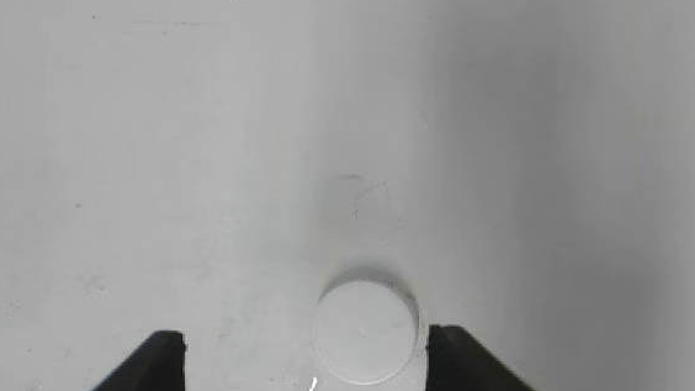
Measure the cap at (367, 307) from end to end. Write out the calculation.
True span ≈ 4.5 cm
Edges: (367, 265), (367, 385)
Span in pixels = 385 − 265 = 120 px
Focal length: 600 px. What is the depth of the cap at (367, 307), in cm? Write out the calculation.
Depth = focal length × true span / span in pixels = 600 × 4.5 / 120 = 22.5 cm
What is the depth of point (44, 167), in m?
0.258
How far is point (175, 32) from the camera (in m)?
0.245
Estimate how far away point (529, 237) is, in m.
0.218
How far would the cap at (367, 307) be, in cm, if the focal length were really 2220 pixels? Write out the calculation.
Depth = focal length × true span / span in pixels = 2220 × 4.5 / 120 = 83.2 cm
